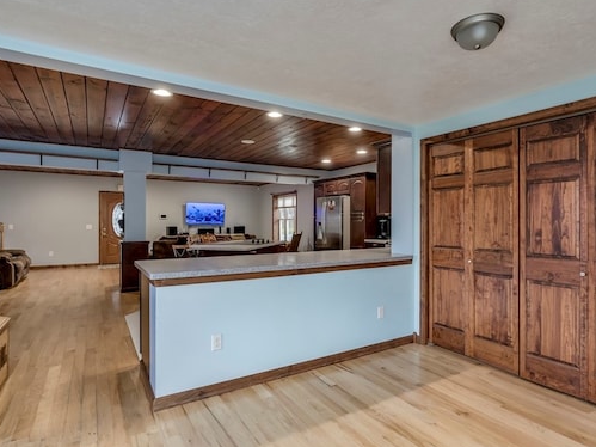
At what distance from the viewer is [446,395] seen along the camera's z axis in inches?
101

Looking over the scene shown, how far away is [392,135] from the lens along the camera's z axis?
12.7 feet

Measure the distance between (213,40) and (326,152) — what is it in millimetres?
4039

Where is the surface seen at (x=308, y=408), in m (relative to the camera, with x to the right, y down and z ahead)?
(0.08, 1.24, 2.45)

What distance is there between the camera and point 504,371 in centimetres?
292

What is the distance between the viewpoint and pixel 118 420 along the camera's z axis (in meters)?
2.36

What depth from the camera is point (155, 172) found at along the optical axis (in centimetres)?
645

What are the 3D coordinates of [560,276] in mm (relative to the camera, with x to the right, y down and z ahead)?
(1918, 386, 2548)

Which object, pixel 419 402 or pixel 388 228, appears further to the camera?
pixel 388 228

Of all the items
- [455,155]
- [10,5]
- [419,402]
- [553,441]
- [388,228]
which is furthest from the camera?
[388,228]

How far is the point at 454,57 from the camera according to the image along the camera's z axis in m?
2.09

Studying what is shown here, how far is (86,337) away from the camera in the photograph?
3.99 meters

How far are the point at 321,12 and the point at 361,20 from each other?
21 cm

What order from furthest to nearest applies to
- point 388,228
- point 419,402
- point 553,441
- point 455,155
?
point 388,228, point 455,155, point 419,402, point 553,441

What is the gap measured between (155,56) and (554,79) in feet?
8.65

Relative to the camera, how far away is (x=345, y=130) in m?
4.35

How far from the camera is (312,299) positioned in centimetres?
309

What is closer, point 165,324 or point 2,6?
point 2,6

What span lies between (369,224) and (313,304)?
149 inches

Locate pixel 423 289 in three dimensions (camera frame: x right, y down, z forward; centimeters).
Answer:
(127, 67, 361)

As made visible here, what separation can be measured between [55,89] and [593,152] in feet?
13.7

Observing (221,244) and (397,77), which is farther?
(221,244)

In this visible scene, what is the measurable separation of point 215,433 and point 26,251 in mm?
9055
